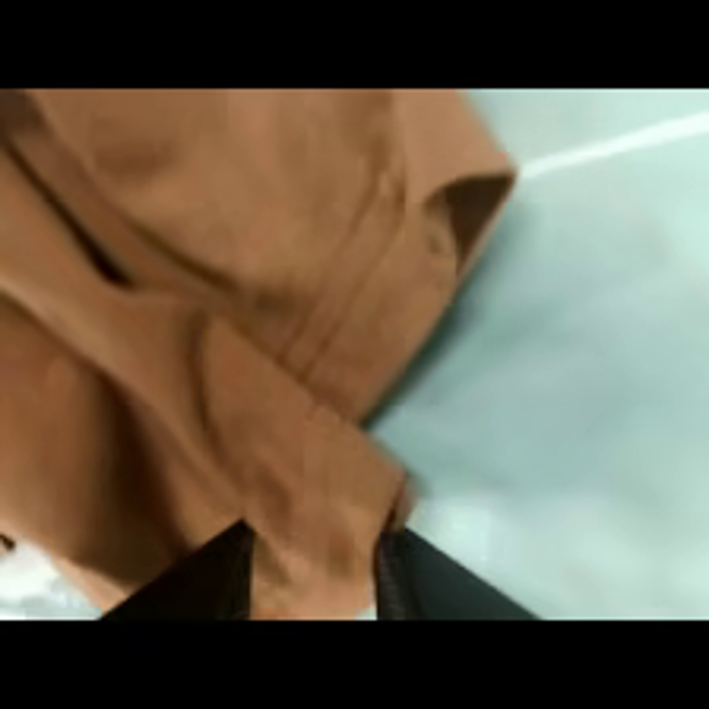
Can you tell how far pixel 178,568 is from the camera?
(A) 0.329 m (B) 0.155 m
B
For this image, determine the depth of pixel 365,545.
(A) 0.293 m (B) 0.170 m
B
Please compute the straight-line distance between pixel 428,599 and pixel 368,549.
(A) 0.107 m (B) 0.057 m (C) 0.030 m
C
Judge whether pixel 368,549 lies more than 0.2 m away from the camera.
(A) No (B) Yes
A
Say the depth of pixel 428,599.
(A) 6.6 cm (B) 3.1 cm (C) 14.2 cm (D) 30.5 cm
C
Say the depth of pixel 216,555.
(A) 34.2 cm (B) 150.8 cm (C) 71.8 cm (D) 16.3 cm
D
